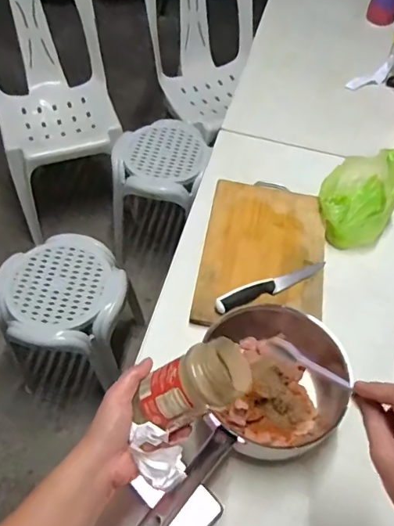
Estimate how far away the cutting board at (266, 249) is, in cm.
79.2
